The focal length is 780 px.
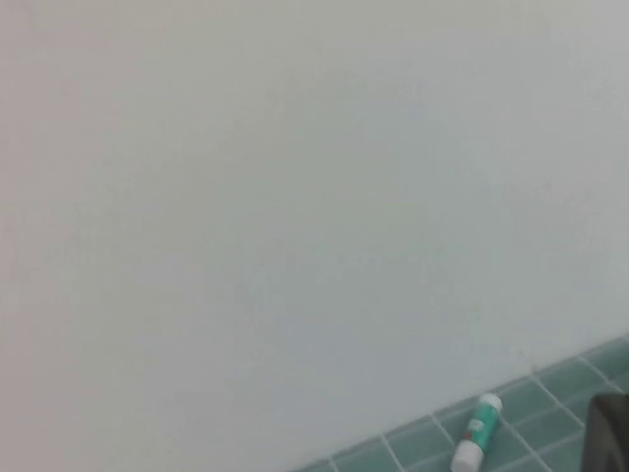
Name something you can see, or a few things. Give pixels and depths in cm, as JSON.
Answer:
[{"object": "glue stick", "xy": [474, 436], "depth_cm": 61.5}]

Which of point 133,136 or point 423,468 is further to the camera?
point 423,468

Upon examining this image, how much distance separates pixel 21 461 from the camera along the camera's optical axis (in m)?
0.600

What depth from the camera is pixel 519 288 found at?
0.669 m

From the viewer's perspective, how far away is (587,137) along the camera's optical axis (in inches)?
25.03

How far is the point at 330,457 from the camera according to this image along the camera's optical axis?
67.2 centimetres

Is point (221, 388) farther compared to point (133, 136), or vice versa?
point (221, 388)

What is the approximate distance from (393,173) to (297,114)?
9.0 cm

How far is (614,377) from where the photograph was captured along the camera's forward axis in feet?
2.167

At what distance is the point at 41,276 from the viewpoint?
0.557 metres

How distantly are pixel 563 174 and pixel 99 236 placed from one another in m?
0.372

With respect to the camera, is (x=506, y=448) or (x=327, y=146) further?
(x=506, y=448)

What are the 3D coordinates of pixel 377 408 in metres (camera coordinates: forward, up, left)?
(0.672, -0.150, -0.055)

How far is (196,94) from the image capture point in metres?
0.541

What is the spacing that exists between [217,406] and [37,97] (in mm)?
272

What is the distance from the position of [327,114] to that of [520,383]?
1.003 feet

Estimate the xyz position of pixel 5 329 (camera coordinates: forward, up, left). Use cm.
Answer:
(56.3, -6.6, 21.7)

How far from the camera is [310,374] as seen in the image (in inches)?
25.29
